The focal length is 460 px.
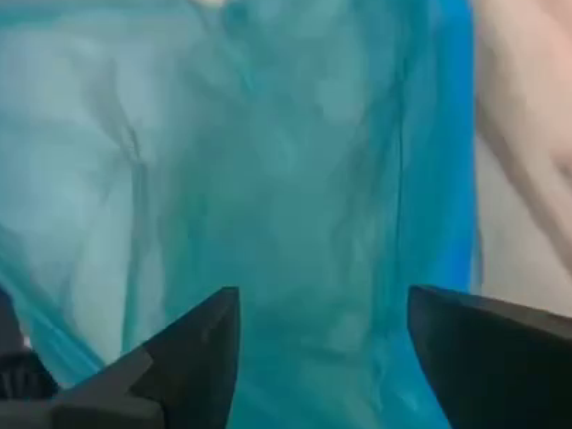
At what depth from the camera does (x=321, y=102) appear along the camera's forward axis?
23.5cm

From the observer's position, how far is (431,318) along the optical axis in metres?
0.09

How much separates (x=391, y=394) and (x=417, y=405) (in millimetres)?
13

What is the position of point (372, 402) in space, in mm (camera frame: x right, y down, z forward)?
(41, 89, 213)

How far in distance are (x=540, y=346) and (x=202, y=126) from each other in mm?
236

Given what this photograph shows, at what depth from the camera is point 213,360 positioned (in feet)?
0.26

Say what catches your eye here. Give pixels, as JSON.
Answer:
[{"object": "teal film", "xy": [307, 179]}]

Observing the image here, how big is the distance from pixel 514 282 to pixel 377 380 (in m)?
0.08

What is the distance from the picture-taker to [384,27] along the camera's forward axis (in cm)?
21.5

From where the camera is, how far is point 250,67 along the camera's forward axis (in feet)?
0.85

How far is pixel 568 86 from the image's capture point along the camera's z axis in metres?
0.17

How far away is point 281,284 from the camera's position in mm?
241

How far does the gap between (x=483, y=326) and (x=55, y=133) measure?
11.85 inches

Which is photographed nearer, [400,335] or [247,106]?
[400,335]

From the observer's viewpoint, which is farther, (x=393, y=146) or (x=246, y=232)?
(x=246, y=232)

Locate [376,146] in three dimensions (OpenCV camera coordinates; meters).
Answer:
(0.043, -0.032, 0.217)

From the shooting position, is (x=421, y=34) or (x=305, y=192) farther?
(x=305, y=192)

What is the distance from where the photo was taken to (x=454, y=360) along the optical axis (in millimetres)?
84
